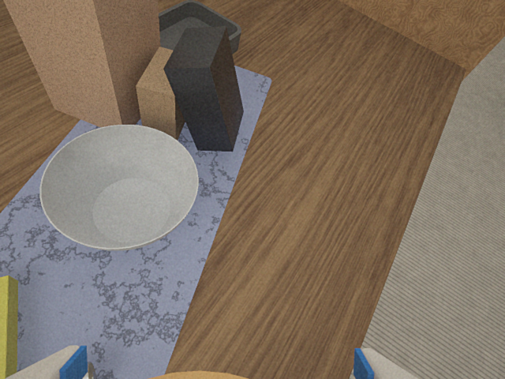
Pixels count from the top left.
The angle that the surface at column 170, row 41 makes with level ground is 0°.
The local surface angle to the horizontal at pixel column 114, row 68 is 90°.
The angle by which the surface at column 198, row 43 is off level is 19°.
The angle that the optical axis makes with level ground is 56°.
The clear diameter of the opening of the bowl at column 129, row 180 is 134 millimeters.
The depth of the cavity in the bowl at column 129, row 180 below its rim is 58 millimeters.
